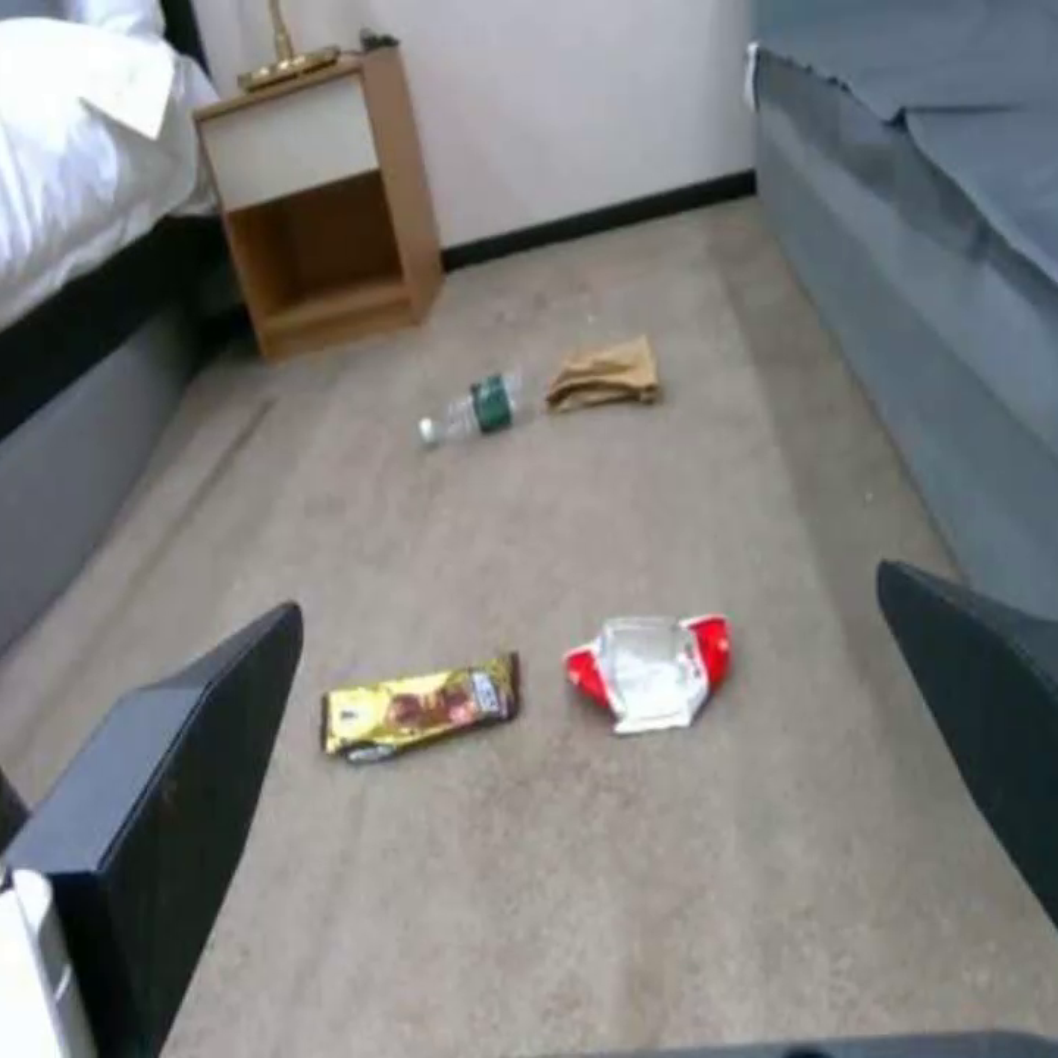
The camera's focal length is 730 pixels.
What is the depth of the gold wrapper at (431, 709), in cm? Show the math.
Real size ≈ 20.4 cm
Opposite edges: (323, 733), (518, 691)
Size in pixels = √((518 − 323)² + (733 − 691)²) = 199 px
Depth = focal length × real size ÷ size in pixels = 730 × 20.4 ÷ 199 = 74.8 cm
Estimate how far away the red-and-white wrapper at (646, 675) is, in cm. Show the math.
Real size ≈ 14.9 cm
Opposite edges: (569, 677), (726, 674)
Size in pixels = √((726 − 569)² + (677 − 674)²) = 157 px
Depth = focal length × real size ÷ size in pixels = 730 × 14.9 ÷ 157 = 69.3 cm
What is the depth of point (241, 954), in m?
0.595
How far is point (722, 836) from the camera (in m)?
0.571
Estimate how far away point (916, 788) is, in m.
0.561
